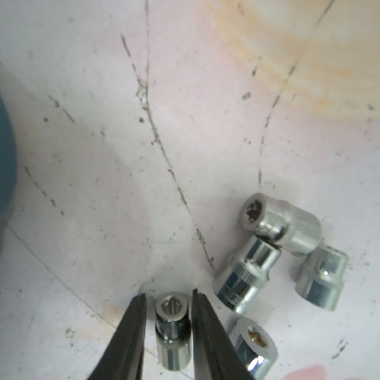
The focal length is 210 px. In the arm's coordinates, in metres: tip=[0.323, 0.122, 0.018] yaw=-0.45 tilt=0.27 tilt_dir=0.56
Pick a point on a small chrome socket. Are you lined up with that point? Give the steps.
Small chrome socket: at (173, 332)
Where the gripper would land: (167, 307)
Offset right in the image ≈ 0.001 m
Offset up in the image ≈ -0.003 m
Image right, in the arm's axes = (cos(yaw), sin(yaw)) = (cos(-0.45), sin(-0.45)) = (0.900, -0.435)
Image up, in the arm's axes = (-sin(yaw), cos(yaw)) = (0.435, 0.900)
Move = offset right × image right + offset up × image up = 0.001 × (0.900, -0.435) + (-0.003) × (0.435, 0.900) = (0.000, -0.003) m
Target = tip + move = (0.323, 0.122) + (0.000, -0.003) = (0.323, 0.119) m
Length of the move = √(0.000² + (-0.003)²) = 0.003 m
Lined up (within 0.02 m)? 0.003 < 0.02, so yes
